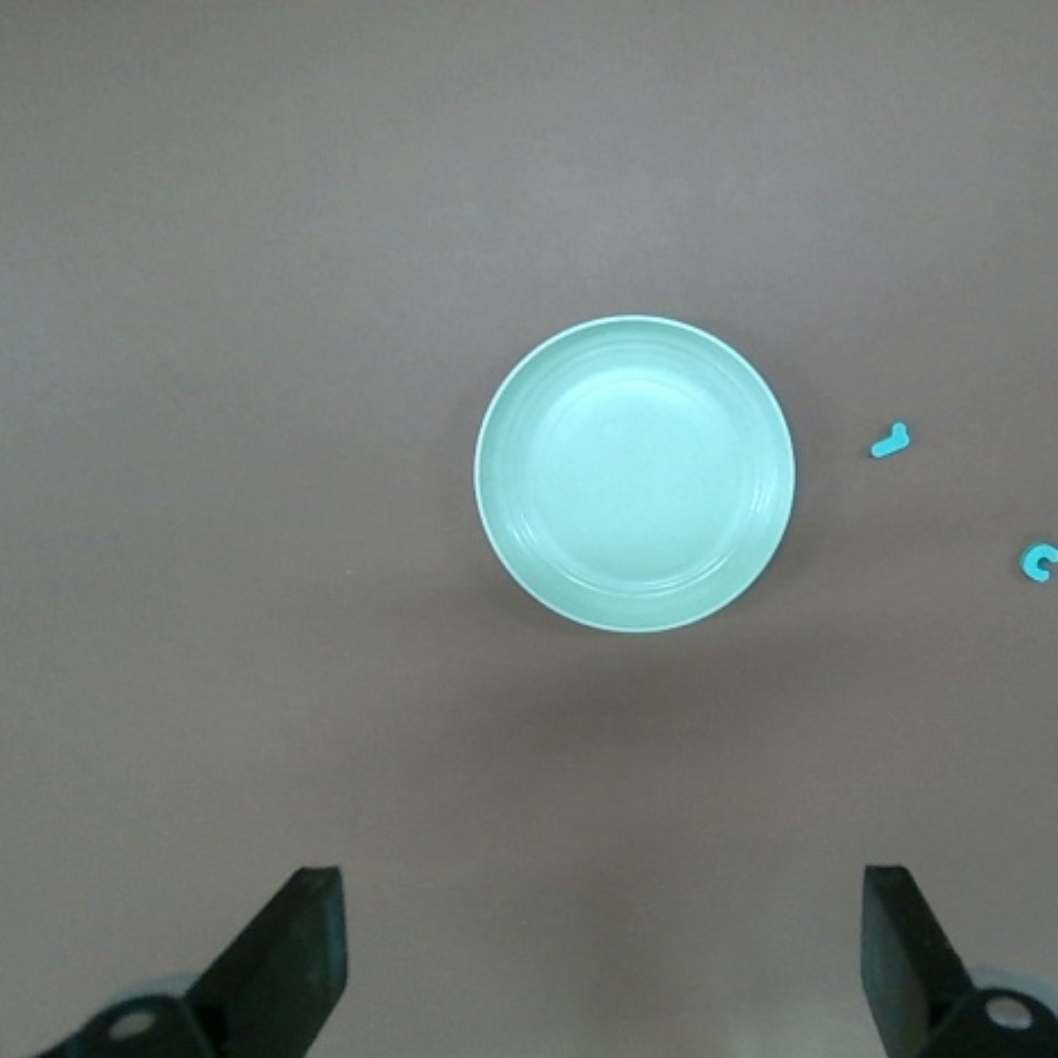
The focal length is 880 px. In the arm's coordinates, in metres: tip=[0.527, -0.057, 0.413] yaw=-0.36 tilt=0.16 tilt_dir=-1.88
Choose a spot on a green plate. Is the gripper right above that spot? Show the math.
Green plate: pixel (633, 463)
Spot straight below the gripper: (639, 495)
Offset right in the image ~ -0.004 m
Offset up in the image ~ 0.021 m
Image right, in the arm's axes = (cos(yaw), sin(yaw)) = (cos(-0.36), sin(-0.36)) = (0.936, -0.352)
Image up, in the arm's axes = (-sin(yaw), cos(yaw)) = (0.352, 0.936)
Move = offset right * image right + offset up * image up = -0.004 * (0.936, -0.352) + 0.021 * (0.352, 0.936) = (0.004, 0.021) m
New position = tip + move = (0.527, -0.057) + (0.004, 0.021) = (0.531, -0.036) m
Length of the move = sqrt(0.004**2 + 0.021**2) = 0.021 m
Lined up (within 0.02 m)? 0.021 >= 0.02, so no
